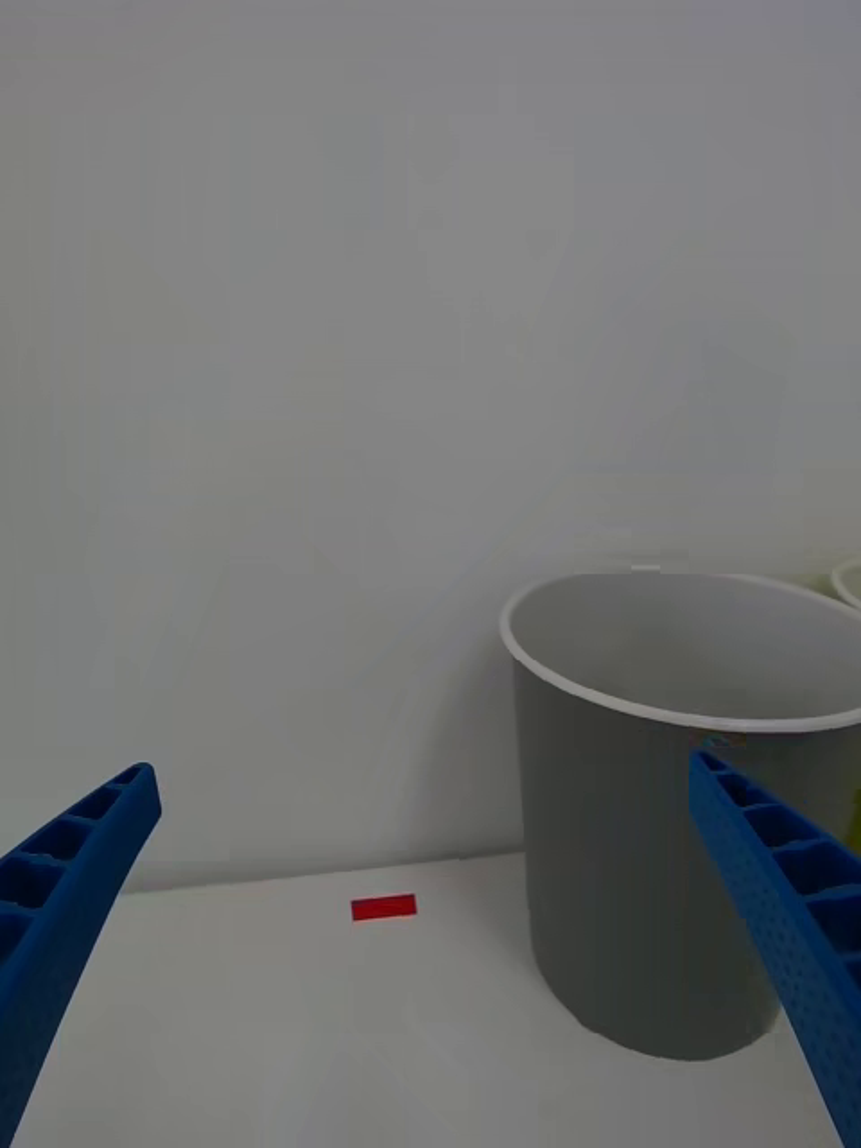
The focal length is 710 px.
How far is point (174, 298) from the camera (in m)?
0.411
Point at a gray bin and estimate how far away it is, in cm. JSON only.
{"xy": [662, 863], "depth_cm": 34.0}
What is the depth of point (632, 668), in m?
0.484
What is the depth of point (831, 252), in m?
0.445
